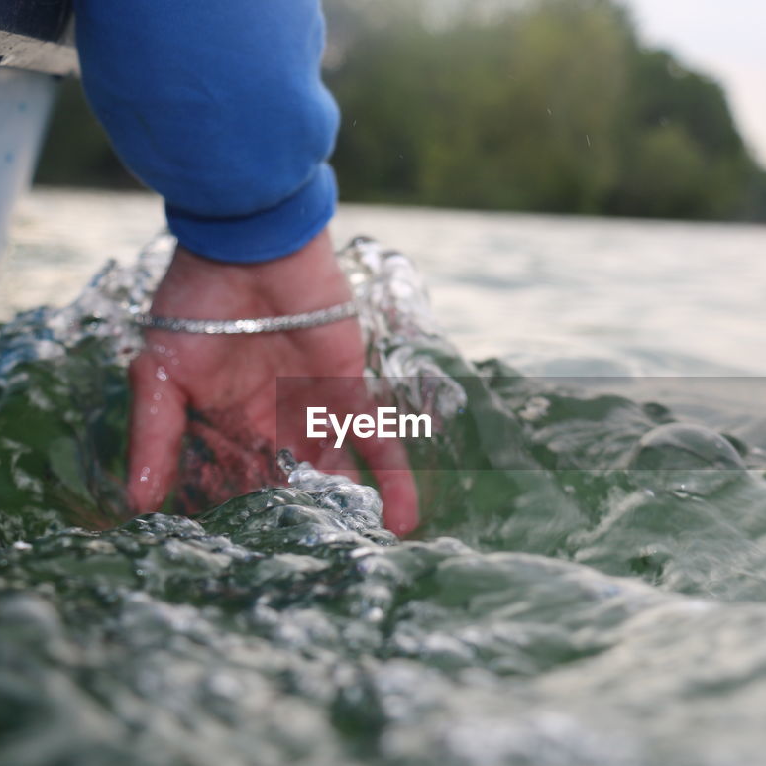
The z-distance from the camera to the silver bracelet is 502 mm.
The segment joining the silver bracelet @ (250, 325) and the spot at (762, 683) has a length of 241 mm.
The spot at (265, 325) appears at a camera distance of 503 mm.
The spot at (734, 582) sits 436 mm from the camera.
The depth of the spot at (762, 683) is 314 mm.
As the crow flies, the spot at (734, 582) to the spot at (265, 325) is 169 mm.
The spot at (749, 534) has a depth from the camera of 462 mm.
